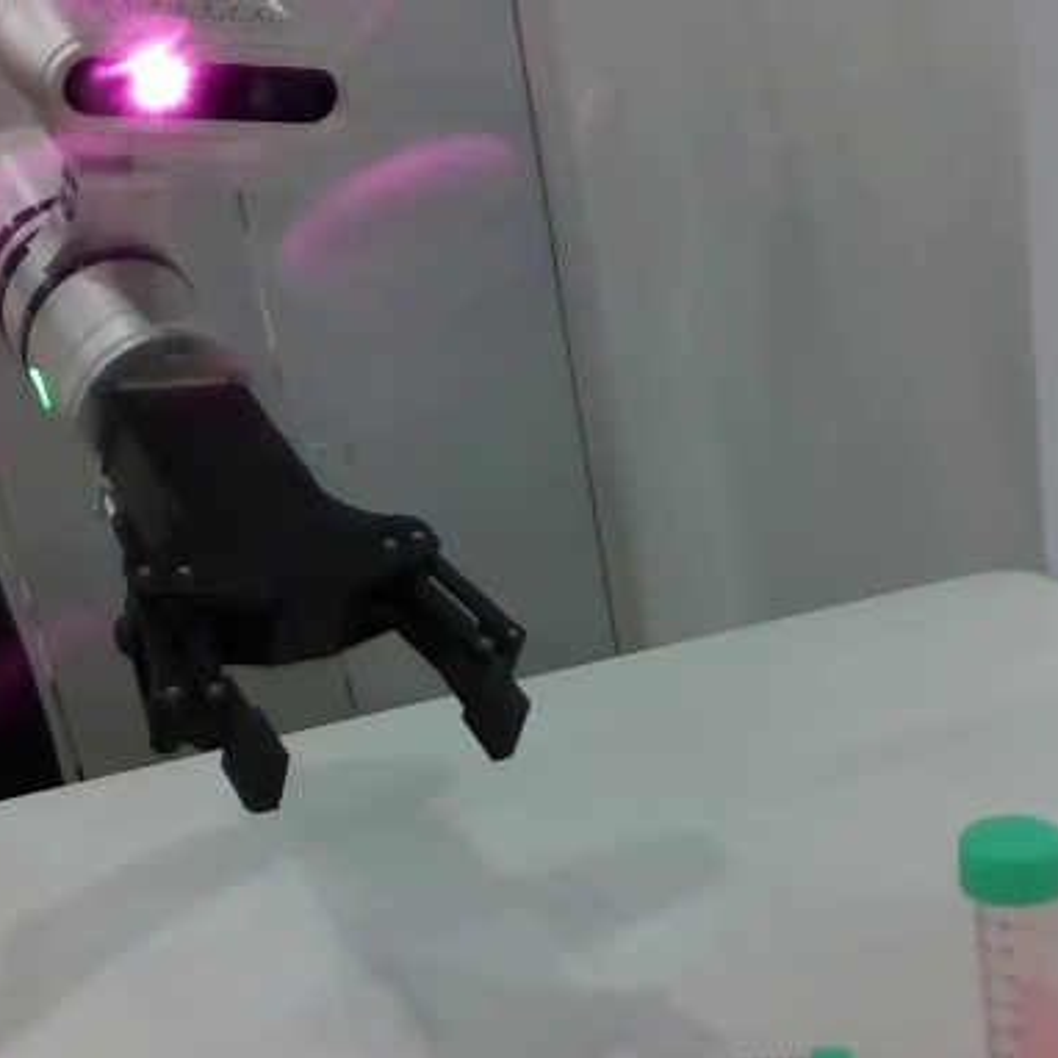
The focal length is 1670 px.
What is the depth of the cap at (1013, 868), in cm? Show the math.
True span: about 1.9 cm
Edges: (1013, 818), (1013, 907)
Span in the image = 907 - 818 = 89 px
Distance from the camera = focal length * true span / span in the image = 1670 * 1.9 / 89 = 35.7 cm
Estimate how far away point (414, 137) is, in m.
1.72
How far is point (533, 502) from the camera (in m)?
1.86
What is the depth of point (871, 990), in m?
0.53
